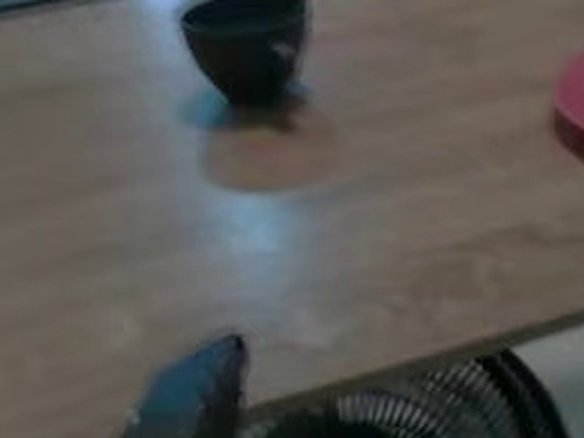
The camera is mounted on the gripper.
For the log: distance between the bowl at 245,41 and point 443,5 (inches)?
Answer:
10.5 in
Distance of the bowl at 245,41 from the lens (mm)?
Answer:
612 mm
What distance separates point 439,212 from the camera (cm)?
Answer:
50.5 cm
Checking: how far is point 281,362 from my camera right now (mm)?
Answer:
411 mm
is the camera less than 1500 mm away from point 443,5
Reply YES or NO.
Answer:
YES
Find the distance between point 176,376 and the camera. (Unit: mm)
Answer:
98 mm
